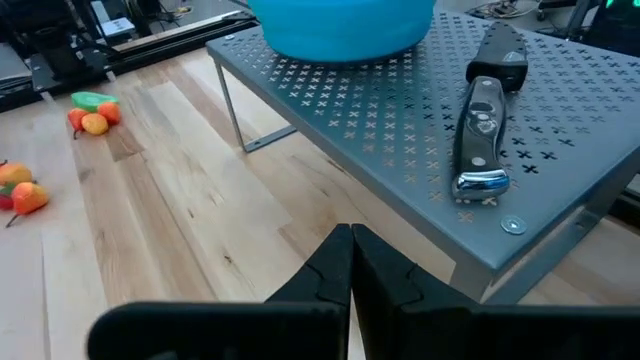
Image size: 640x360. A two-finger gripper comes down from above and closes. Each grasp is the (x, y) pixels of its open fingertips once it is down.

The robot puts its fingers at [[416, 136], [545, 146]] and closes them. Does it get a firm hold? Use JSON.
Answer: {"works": true}

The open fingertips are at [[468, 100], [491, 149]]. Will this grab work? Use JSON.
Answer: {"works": false, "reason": "too_narrow"}

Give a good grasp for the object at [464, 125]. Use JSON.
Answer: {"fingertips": [[433, 130], [525, 141]]}

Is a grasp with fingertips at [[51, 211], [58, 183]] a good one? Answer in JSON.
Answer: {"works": false, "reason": "slips"}

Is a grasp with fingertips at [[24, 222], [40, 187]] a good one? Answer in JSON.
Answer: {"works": true}

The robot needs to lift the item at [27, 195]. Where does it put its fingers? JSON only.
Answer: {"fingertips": [[27, 224], [42, 184]]}

